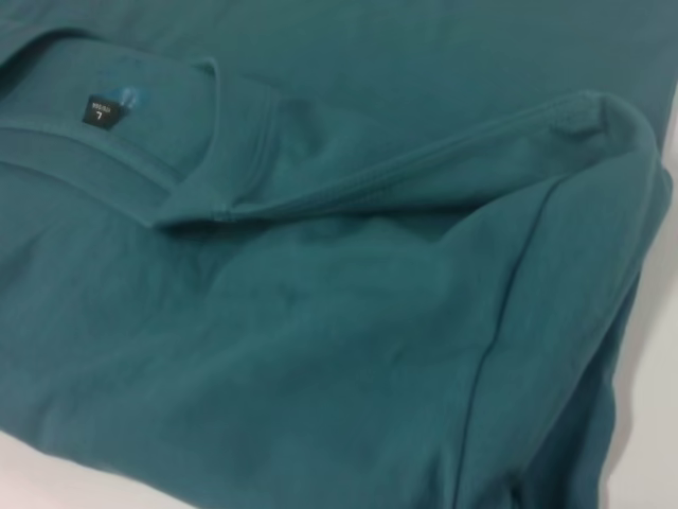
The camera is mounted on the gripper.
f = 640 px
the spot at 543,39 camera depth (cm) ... 31.6
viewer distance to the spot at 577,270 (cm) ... 20.9
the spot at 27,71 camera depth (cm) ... 32.3
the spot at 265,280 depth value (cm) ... 24.5
